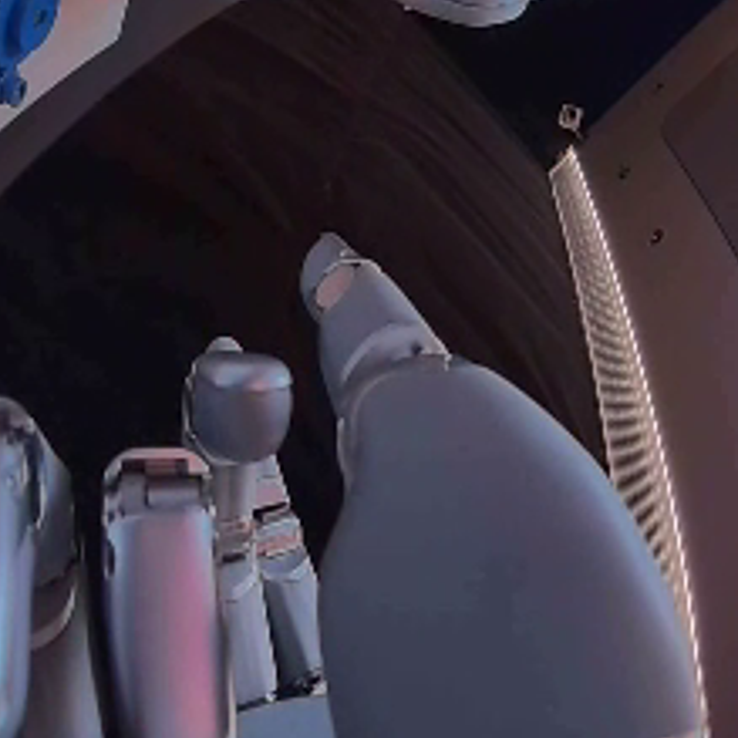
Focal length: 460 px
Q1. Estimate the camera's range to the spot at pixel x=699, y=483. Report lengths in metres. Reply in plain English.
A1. About 1.33 m.

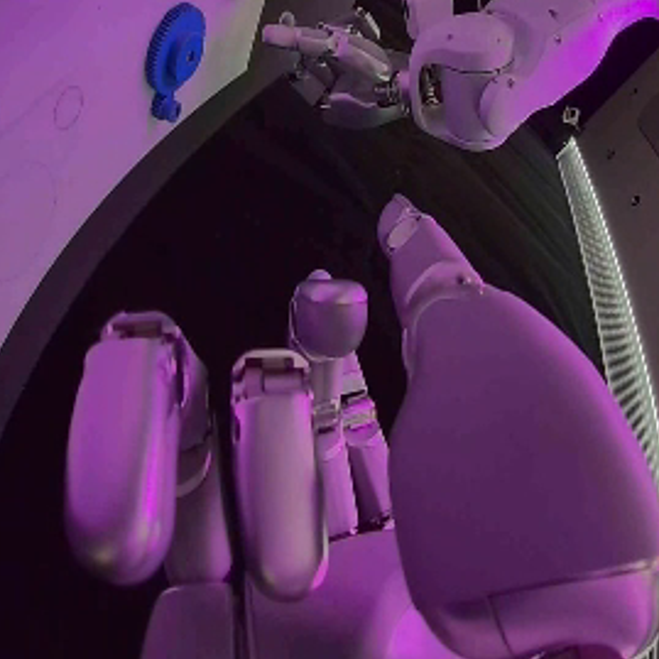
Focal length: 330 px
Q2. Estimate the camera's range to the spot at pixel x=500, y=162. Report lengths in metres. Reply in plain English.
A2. About 1.64 m.

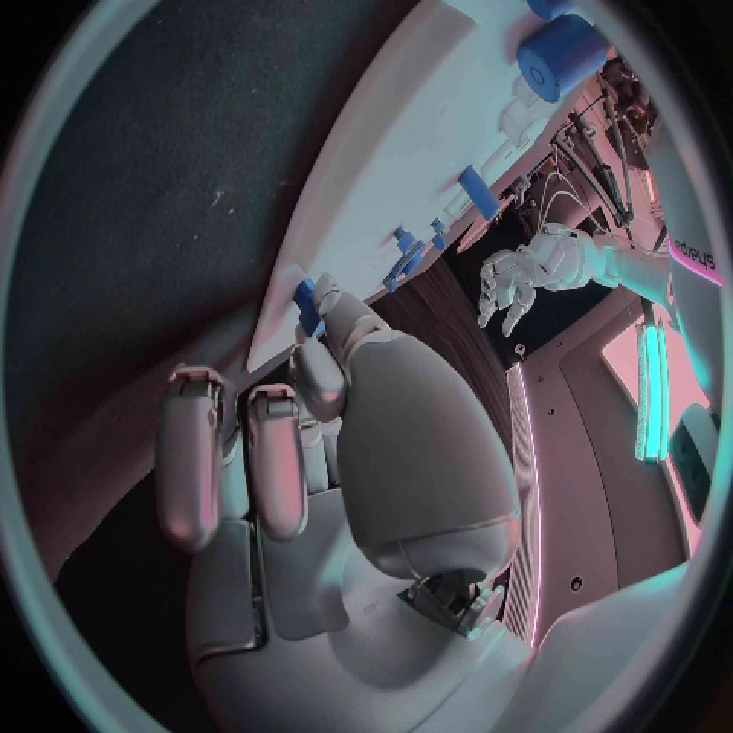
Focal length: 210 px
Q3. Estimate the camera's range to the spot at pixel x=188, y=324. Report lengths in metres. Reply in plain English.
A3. About 0.08 m.

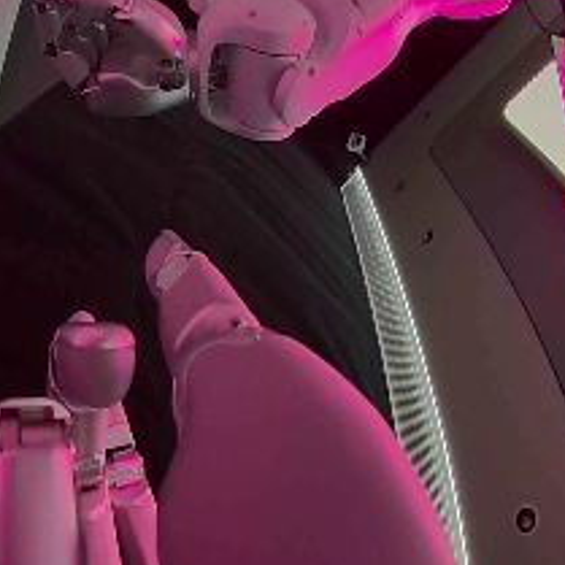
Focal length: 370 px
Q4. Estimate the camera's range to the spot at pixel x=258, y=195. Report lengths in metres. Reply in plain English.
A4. About 1.81 m.

